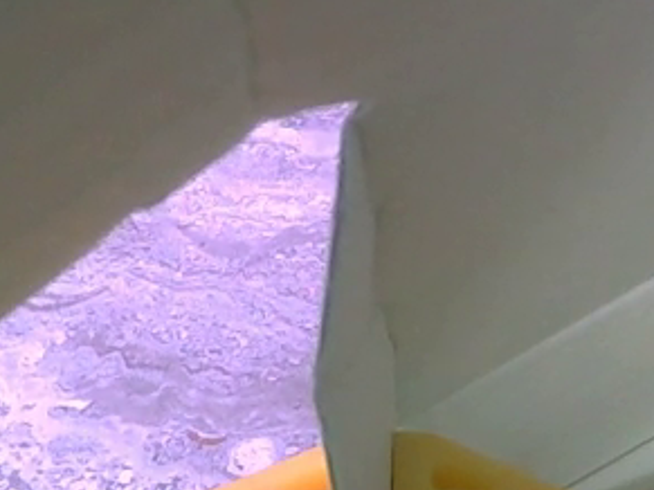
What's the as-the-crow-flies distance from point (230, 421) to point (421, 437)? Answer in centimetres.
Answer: Roughly 11.6 cm.
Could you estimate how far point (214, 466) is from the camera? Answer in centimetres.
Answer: Looks like 19.4 cm.
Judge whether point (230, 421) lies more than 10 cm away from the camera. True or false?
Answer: true
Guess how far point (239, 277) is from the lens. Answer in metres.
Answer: Approximately 0.235 m.
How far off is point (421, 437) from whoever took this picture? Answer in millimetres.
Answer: 92 mm.
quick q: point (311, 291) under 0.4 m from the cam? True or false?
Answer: true
